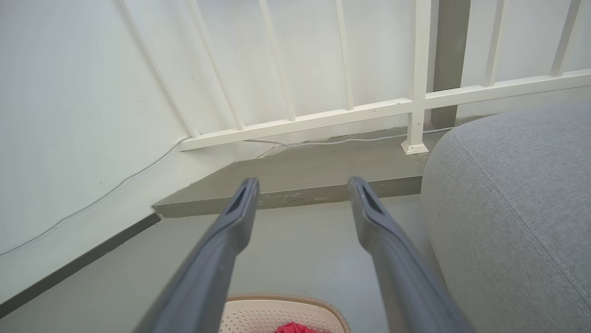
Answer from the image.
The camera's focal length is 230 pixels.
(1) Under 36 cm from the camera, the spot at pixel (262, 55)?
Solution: no
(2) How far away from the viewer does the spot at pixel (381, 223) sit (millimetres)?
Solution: Its depth is about 79 mm.
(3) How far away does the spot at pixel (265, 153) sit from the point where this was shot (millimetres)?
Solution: Roughly 1028 mm from the viewpoint.
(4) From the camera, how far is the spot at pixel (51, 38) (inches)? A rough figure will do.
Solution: About 22 in from the camera.
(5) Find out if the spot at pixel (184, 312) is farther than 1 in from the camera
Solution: yes
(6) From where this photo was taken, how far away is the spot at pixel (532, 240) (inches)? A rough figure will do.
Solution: Around 8 in.
